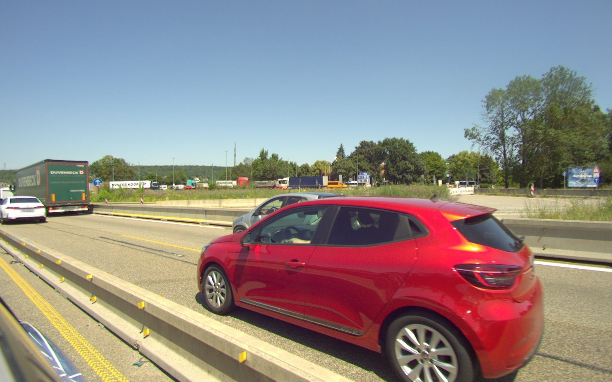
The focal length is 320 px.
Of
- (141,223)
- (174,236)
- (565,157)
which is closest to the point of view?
(174,236)

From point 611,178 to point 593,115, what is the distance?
14533 millimetres

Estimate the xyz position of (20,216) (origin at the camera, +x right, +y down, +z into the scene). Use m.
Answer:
(-14.37, 1.35, 16.27)

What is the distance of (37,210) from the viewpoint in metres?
16.9

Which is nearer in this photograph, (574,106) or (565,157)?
(574,106)

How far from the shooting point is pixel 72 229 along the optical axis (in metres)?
14.9

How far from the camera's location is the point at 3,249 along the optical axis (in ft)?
27.7

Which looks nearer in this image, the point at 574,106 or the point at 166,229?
the point at 166,229

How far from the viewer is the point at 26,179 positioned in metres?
27.1

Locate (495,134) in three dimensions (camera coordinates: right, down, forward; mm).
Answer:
(34201, -9442, 56002)

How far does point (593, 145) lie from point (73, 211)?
6396cm

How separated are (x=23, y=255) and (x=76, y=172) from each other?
18.8 meters

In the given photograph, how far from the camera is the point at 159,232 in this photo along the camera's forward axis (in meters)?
12.6

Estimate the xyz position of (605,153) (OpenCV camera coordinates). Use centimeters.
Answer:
(5234, -611, 5479)

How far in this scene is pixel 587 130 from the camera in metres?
48.9

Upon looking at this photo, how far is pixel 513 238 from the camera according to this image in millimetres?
2066

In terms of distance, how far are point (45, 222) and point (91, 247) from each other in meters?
11.4

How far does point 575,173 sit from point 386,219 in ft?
182

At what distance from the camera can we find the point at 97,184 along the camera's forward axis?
28.3 metres

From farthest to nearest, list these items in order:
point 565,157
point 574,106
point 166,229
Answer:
point 565,157 → point 574,106 → point 166,229

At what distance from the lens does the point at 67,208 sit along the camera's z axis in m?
24.6

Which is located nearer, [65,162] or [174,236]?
[174,236]

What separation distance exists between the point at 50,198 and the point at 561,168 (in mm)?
69370
